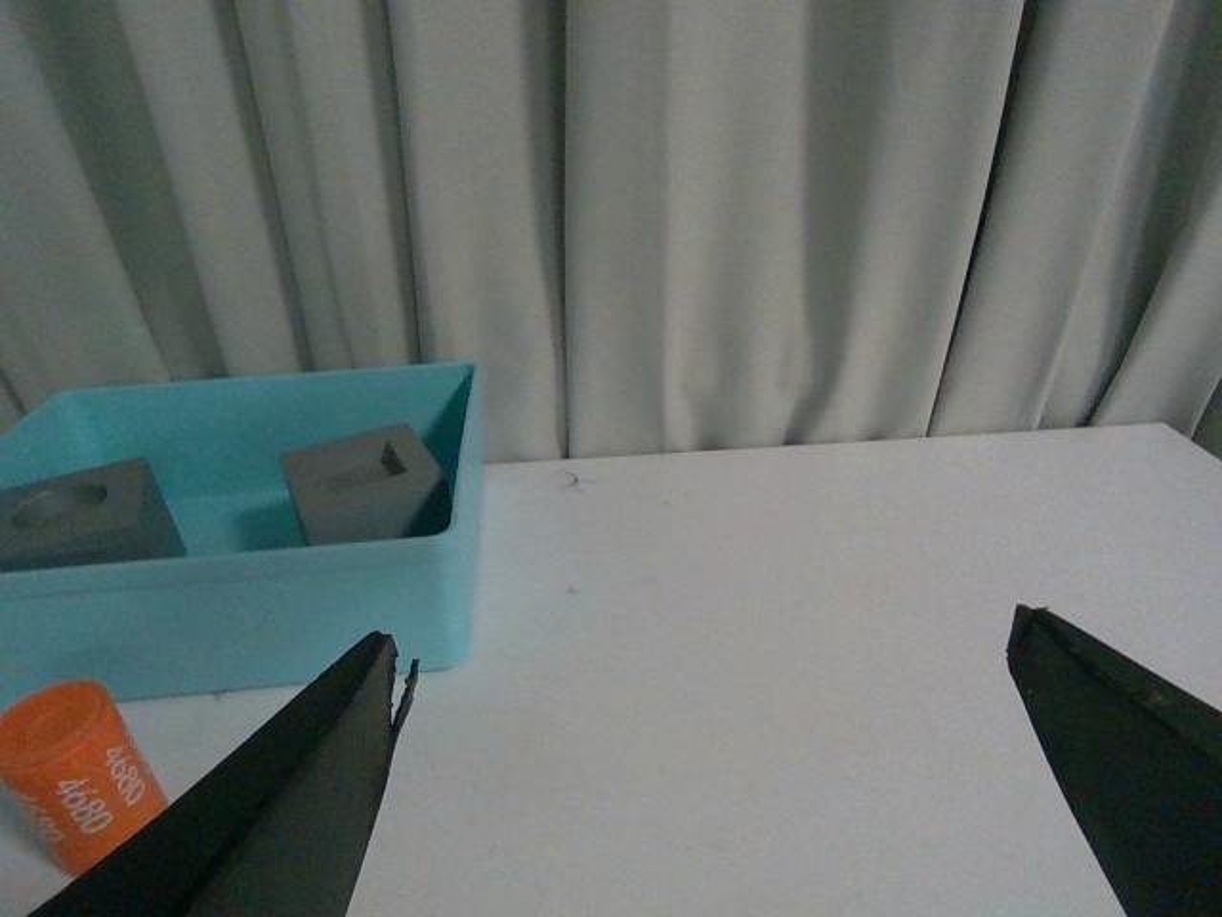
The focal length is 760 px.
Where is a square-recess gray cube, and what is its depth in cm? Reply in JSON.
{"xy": [371, 486], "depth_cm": 47.1}
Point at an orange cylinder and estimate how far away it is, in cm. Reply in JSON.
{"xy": [73, 768], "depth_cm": 31.3}
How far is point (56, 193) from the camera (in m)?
0.51
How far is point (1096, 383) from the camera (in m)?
0.67
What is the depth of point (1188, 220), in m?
0.57
